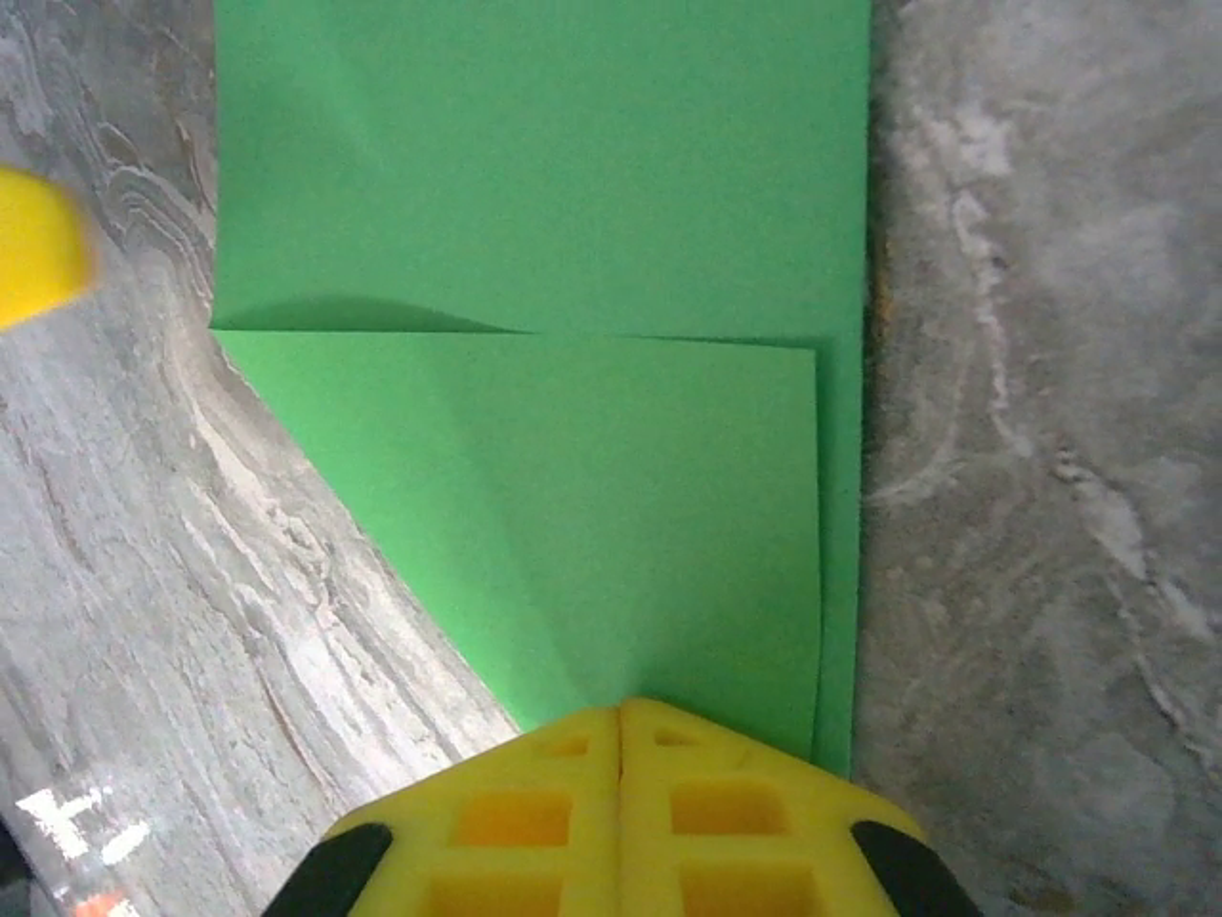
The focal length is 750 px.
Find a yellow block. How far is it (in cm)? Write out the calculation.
Position in the image: (44, 230)
Edges: (46, 182), (46, 310)
Apparent span = 310 - 182 = 128 px
True span: about 1.7 cm
Distance = focal length * true span / apparent span = 750 * 1.7 / 128 = 10.0 cm
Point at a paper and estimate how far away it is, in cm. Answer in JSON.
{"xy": [638, 167], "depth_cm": 7.9}
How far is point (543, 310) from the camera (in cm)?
9.0
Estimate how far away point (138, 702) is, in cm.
18.9
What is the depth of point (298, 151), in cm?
11.0
